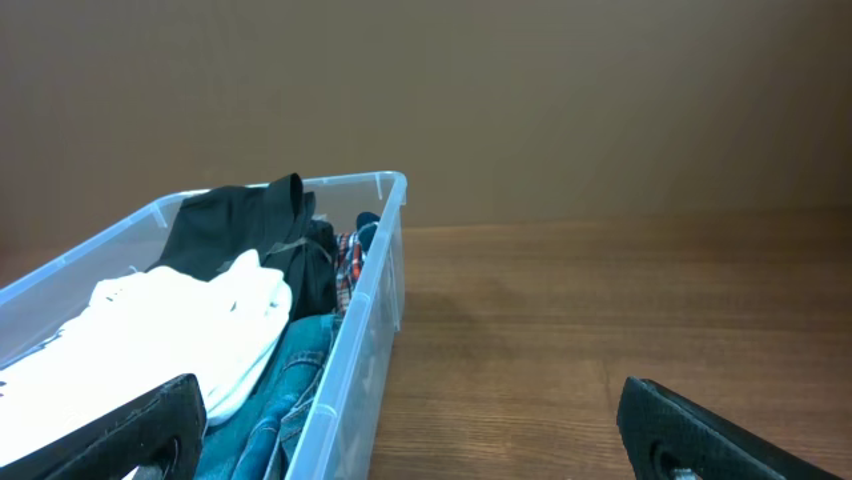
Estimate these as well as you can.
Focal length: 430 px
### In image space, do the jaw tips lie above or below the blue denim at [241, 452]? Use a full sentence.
The jaw tips appear above the blue denim at [241, 452] in the photo.

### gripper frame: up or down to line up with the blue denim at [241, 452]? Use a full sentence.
In the gripper's frame, the vertical direction toward the blue denim at [241, 452] is down.

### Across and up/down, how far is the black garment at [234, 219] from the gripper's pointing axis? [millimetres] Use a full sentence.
To line the gripper up with the black garment at [234, 219] in its own frame, it should move 183 millimetres to the left and 85 millimetres down.

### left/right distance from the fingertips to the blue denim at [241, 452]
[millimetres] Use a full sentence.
The TCP must translate sideways to align with the blue denim at [241, 452], by 87 millimetres to the left.

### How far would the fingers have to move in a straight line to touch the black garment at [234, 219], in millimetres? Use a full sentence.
The gap between the jaw tips and the black garment at [234, 219] is about 372 millimetres.

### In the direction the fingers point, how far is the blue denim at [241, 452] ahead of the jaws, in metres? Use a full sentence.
To be level with the blue denim at [241, 452], the gripper must still advance 0.071 metres.

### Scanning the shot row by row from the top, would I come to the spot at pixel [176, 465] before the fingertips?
No.

